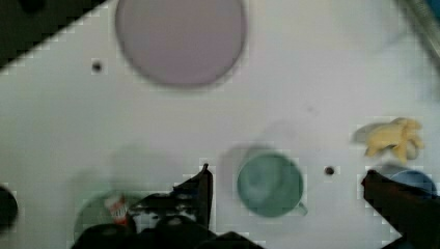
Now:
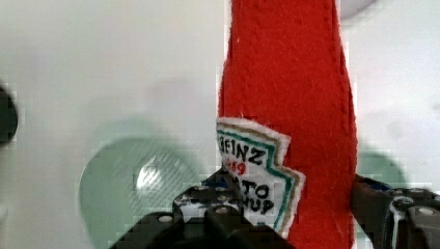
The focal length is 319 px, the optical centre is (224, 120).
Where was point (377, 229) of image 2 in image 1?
on the gripper
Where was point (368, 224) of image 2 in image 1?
on the gripper
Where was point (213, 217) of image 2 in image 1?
on the gripper
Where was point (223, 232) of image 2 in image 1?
on the gripper
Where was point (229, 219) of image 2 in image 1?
on the gripper
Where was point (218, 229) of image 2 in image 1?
on the gripper
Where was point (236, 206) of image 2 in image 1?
on the gripper
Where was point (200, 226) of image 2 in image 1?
on the gripper
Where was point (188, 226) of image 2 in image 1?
on the gripper
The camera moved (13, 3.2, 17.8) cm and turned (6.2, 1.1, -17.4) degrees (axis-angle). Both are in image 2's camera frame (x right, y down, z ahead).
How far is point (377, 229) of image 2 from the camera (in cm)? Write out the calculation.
In image 1: it moves with the camera, so can't triangulate
Estimated depth ≈ 12.7 cm
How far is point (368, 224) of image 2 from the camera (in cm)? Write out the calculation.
In image 1: it moves with the camera, so can't triangulate
Estimated depth ≈ 13.3 cm
